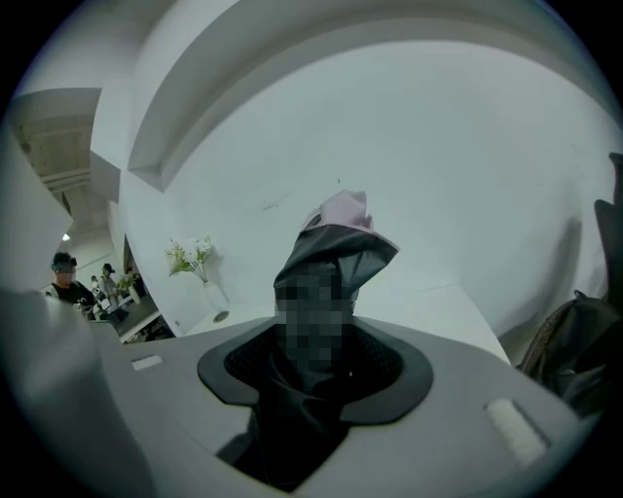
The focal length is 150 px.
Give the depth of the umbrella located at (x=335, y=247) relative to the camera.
Estimated at 9.4cm.

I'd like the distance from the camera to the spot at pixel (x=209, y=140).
About 32.5cm from the camera.

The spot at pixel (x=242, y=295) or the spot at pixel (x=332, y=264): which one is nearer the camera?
That would be the spot at pixel (x=332, y=264).

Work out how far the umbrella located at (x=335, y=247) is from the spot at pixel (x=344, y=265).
Somewhere around 1.3cm.

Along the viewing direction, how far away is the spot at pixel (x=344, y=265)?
Somewhere near 9.0cm.

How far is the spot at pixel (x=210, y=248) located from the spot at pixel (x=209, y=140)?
35.0cm or so.

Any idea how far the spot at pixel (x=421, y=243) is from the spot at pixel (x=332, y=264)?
That's roughly 25.8cm.

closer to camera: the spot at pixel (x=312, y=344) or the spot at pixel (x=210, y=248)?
The spot at pixel (x=312, y=344) is closer.

